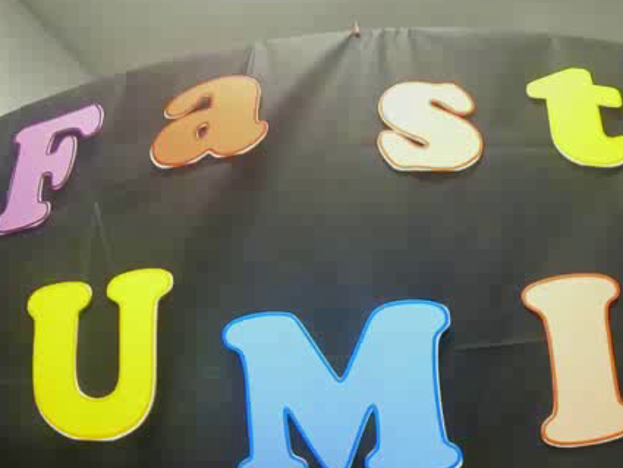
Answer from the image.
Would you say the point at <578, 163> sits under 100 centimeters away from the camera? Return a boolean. True
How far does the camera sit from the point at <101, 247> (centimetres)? 80.4 centimeters.
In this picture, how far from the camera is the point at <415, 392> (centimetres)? 60.2 centimeters.
